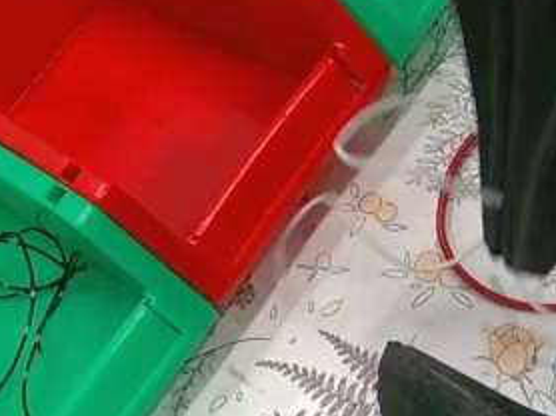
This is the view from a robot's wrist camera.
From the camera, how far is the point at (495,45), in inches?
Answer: Maybe 6.6 in.
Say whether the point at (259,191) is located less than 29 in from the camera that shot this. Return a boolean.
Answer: true
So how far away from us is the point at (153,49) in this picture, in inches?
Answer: Close to 15.3 in.
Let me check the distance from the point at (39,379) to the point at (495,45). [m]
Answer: About 0.240 m apart.
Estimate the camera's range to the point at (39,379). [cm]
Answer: Its depth is about 32.5 cm.
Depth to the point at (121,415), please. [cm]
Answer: Roughly 28.3 cm.
